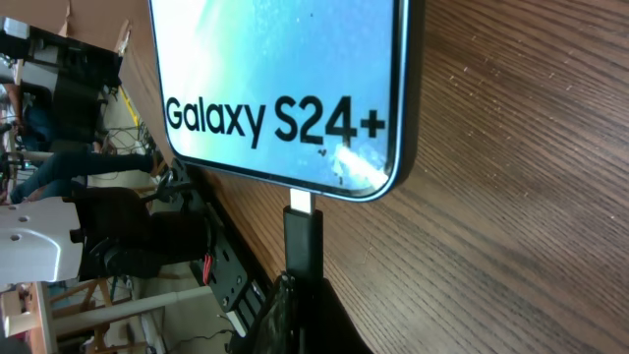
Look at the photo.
Query: Range to the surface at column 617, row 160? No need to be exact.
Result: I'd estimate 18 cm.
Query: distance from camera to the surface at column 257, row 133? No need to be exact.
Result: The camera is 7 cm from the surface at column 257, row 133.
Query: What's farther from the viewpoint: the surface at column 301, row 214 or the surface at column 183, row 171?
Result: The farther one is the surface at column 183, row 171.
Query: What's the z-distance of the surface at column 172, row 112 from the camera? No need to be exact.
Result: Its depth is about 9 cm.
Query: The surface at column 460, row 29 or the surface at column 41, row 71, farther from camera?
Result: The surface at column 41, row 71, by depth.
